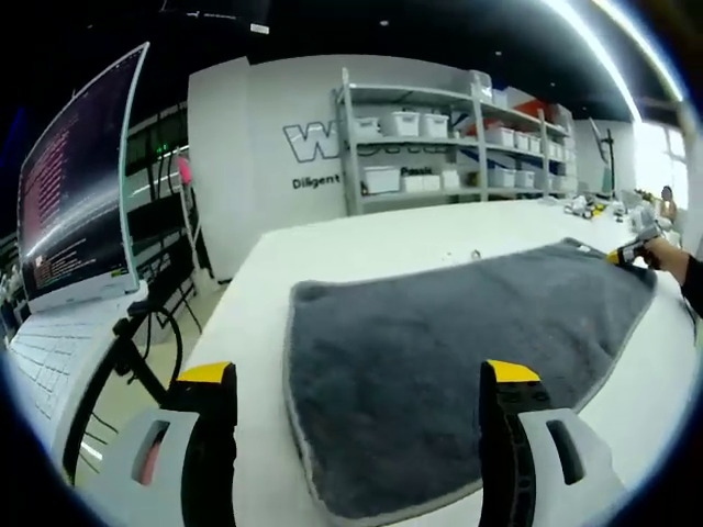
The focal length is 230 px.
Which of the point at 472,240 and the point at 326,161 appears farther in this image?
the point at 326,161

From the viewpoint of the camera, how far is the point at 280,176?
240.9 cm

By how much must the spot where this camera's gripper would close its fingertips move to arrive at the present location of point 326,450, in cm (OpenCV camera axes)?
(-2.0, 9.3, 1.2)

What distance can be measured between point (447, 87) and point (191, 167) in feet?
11.46

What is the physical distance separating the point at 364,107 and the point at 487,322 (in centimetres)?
275.5

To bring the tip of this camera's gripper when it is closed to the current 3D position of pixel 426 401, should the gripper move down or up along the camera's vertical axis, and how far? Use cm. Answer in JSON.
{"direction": "down", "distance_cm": 7.0}

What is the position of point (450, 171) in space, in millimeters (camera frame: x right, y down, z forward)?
(1124, -1082, 2444)

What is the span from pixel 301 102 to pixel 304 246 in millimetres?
2386

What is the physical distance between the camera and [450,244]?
21.38 inches

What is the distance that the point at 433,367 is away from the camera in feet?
0.68

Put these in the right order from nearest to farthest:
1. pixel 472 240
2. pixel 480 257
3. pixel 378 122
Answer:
pixel 480 257 → pixel 472 240 → pixel 378 122

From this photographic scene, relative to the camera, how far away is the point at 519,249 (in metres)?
0.46

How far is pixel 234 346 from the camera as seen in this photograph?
264 millimetres

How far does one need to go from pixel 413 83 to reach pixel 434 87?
312mm

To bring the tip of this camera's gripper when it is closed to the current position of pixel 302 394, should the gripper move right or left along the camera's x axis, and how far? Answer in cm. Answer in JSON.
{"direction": "left", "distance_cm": 4.8}

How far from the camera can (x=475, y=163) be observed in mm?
2695

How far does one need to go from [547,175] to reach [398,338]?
397.2 centimetres

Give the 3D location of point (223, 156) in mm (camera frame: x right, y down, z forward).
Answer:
(-1533, -1243, 2190)

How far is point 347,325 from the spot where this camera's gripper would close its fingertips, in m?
0.17

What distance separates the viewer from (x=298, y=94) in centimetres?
212.2

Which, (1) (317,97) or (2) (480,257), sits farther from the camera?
(1) (317,97)

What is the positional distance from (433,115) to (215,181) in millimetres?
2492

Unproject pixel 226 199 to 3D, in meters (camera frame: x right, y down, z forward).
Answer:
(-1.502, -0.749, 2.357)

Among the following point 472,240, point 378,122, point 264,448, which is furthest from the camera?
point 378,122

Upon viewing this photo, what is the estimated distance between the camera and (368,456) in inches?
5.09

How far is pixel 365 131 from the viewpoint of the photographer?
198.5 cm

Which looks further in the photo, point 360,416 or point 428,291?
point 428,291
